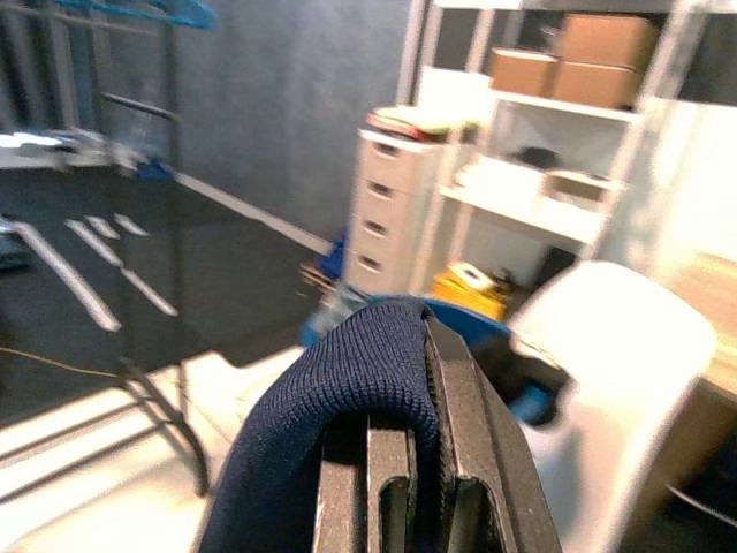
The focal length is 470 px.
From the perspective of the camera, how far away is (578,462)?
58.4 centimetres

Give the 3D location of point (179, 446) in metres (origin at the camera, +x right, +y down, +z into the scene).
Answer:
(-0.464, 0.454, 1.156)

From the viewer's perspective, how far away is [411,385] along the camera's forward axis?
73 millimetres

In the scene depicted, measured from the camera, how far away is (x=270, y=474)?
0.074 metres

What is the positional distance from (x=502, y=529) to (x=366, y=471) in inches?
0.76

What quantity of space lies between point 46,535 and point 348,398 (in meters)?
1.153

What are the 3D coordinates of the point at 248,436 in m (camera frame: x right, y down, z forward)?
(-0.020, 0.029, 0.080)

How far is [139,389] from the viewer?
1319 mm

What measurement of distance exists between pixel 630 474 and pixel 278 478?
1.891 ft

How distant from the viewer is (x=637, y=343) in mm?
594

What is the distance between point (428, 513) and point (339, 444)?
0.017 metres

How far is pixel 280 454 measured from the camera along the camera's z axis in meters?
0.073

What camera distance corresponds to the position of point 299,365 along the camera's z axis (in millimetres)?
84

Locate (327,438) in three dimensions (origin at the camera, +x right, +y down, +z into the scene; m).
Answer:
(-0.006, 0.027, 0.071)

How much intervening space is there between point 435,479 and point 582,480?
1.993ft

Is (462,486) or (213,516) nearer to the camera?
(462,486)

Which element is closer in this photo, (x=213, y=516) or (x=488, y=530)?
(x=488, y=530)

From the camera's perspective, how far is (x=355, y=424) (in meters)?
0.072

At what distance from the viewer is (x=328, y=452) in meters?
0.069
